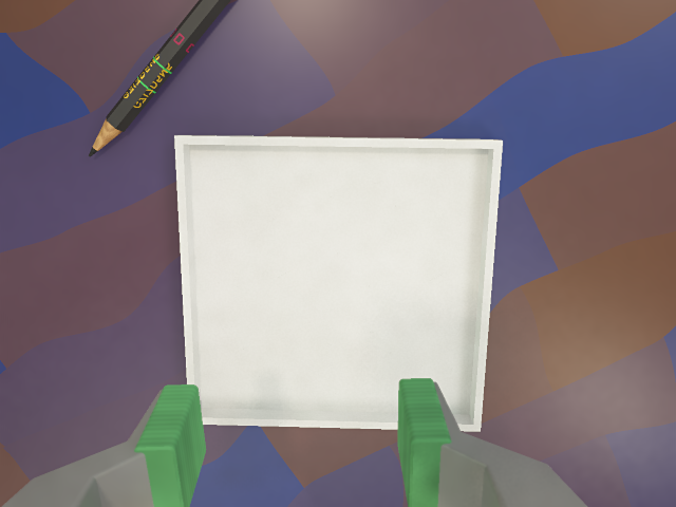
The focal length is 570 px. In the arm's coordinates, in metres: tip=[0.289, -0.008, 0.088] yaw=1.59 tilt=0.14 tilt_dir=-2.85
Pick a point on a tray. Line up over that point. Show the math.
Tray: pixel (335, 275)
Spot straight below the gripper: (321, 300)
Gap right in the picture ~ 0.006 m
Gap up in the picture ~ 0.011 m
Picture right, in the arm's axes = (cos(yaw), sin(yaw)) = (cos(1.59), sin(1.59)) = (-0.019, 1.000)
Picture up, in the arm's axes = (-sin(yaw), cos(yaw)) = (-1.000, -0.019)
Move = gap right * picture right + gap up * picture up = 0.006 * (-0.019, 1.000) + 0.011 * (-1.000, -0.019) = (-0.011, 0.006) m
Target = tip + move = (0.289, -0.008) + (-0.011, 0.006) = (0.278, -0.002) m
Distance to move = sqrt((-0.011)**2 + 0.006**2) = 0.013 m
Lined up to begin with (within 0.02 m)? 0.013 < 0.02, so yes
